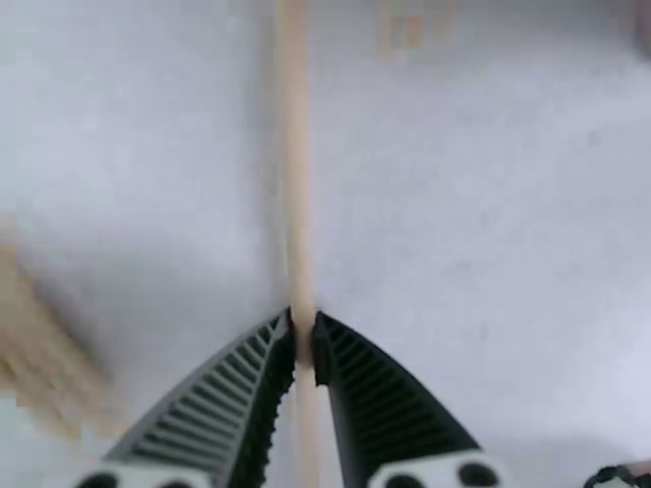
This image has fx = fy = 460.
- Can you tell how far the single chopstick at 293,153 is from the camera?
A) 5.4 cm
B) 11.0 cm
C) 2.7 cm
- B
- Depth reading at pixel 584,126?
A) 4.7 cm
B) 7.4 cm
C) 17.9 cm
D) 11.5 cm
- D
- Please estimate how far pixel 40,422 lies from the single chopstick at 293,153.
A) 11.4 cm
B) 5.6 cm
- A
- Estimate how far from the lens pixel 118,151 is.
A) 17.6 cm
B) 29.1 cm
C) 10.6 cm
- C
- I'd like to know the distance between pixel 557,180 and pixel 584,126.
A) 1.4 cm
B) 2.8 cm
C) 10.3 cm
D) 5.3 cm
- A
